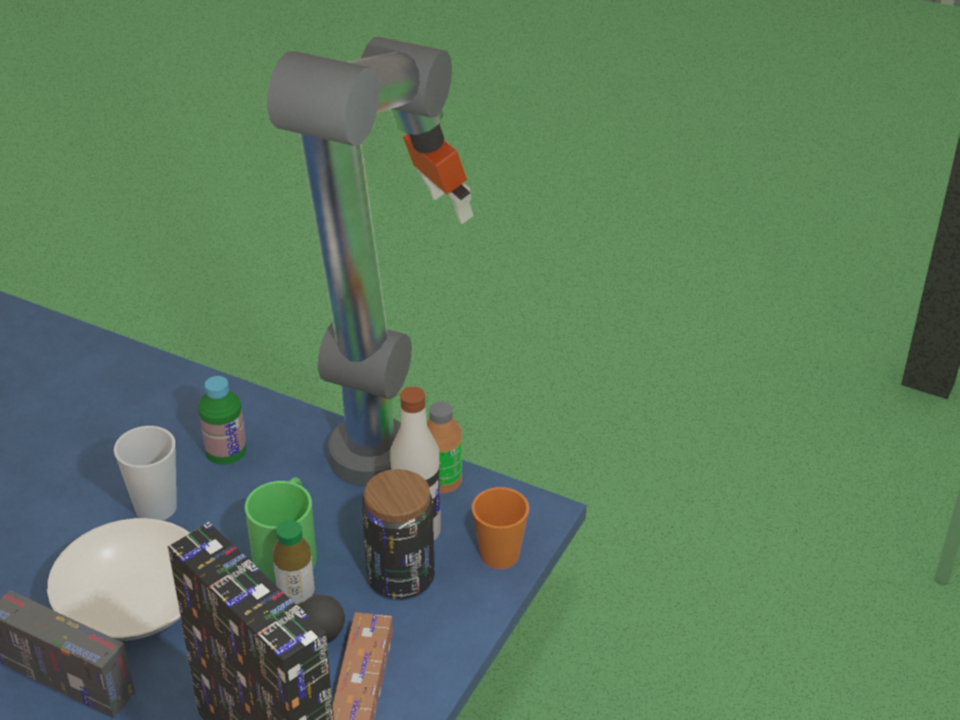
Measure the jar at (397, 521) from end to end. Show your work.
Real span: about 16.3 cm
Endpoints: (395, 469), (401, 598)
Span in pixels = sqrt((401 - 395)^2 + (598 - 469)^2) = 129 px
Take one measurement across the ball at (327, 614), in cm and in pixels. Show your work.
Real span: about 5.2 cm
Endpoints: (313, 596), (340, 631)
Span in pixels = sqrt((340 - 313)^2 + (631 - 596)^2) = 44 px
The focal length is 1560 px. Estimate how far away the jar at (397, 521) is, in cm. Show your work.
Depth = focal length * real span / span in pixels = 1560 * 16.3 / 129 = 197.1 cm
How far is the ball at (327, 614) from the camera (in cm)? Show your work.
Depth = focal length * real span / span in pixels = 1560 * 5.2 / 44 = 184.4 cm
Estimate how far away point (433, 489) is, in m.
1.94
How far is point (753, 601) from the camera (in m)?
2.90
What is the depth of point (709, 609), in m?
2.89
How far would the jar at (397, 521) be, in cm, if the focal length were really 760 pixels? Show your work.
Depth = focal length * real span / span in pixels = 760 * 16.3 / 129 = 96.0 cm
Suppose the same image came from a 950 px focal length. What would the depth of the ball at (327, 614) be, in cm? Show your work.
Depth = focal length * real span / span in pixels = 950 * 5.2 / 44 = 112.3 cm
